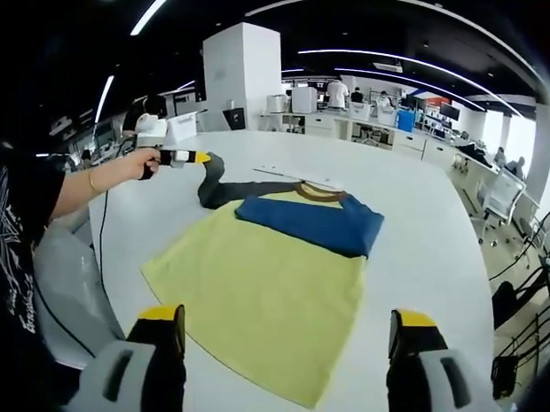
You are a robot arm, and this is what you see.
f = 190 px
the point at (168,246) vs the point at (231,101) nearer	The point at (168,246).
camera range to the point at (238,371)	0.15 m.
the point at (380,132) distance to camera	3.79 m.
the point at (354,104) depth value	1.87 m.
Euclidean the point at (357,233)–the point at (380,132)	4.61 m.
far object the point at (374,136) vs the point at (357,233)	The point at (374,136).
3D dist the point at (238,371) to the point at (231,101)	3.05 m.
